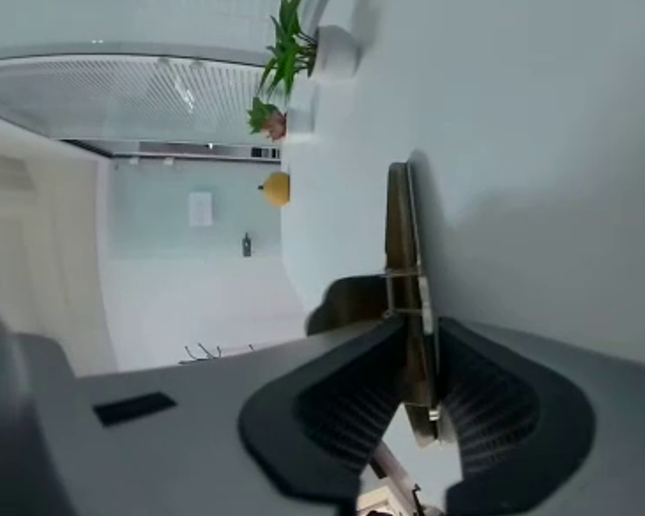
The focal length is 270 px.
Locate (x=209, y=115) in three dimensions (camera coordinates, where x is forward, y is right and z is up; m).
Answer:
(1.145, -0.556, 0.610)

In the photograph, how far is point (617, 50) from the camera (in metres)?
0.03

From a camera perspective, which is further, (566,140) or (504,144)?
(504,144)

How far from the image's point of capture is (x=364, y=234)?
245 millimetres

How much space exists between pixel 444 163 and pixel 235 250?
2.59 meters

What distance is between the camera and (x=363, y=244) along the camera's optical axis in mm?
252

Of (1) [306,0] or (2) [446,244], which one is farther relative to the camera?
(1) [306,0]

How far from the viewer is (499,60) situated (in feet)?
0.25

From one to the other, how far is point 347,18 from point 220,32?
0.47 m

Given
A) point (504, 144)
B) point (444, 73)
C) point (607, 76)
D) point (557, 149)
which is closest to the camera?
point (607, 76)

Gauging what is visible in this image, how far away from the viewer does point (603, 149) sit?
4.6 cm

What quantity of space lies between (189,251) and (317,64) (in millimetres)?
2555

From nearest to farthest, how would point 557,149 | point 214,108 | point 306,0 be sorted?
1. point 557,149
2. point 306,0
3. point 214,108

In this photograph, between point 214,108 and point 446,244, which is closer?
point 446,244

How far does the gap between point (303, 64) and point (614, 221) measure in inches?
10.81

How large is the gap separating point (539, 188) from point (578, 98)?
0.04 meters

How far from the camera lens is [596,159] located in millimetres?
49

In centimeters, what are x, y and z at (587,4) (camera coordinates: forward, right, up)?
(3.2, 8.1, 8.2)

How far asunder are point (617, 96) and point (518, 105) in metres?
0.04

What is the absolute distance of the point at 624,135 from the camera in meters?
0.04

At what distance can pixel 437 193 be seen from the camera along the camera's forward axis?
0.13m

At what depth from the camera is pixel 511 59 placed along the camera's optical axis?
6.9 cm

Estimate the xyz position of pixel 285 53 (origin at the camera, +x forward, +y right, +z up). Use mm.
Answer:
(212, -48, 185)
